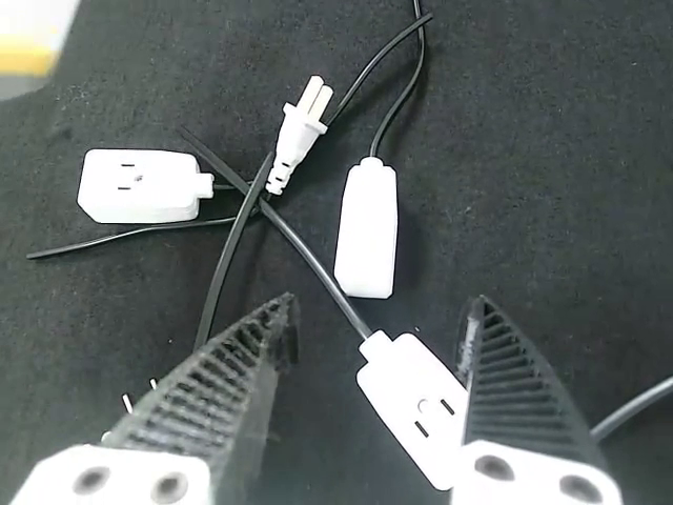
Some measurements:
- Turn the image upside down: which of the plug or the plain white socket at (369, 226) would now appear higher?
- the plain white socket
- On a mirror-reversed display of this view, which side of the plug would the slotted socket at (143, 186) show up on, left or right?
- right
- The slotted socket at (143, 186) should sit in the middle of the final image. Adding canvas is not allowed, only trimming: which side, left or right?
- right
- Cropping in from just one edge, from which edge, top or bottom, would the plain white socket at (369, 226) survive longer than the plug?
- top
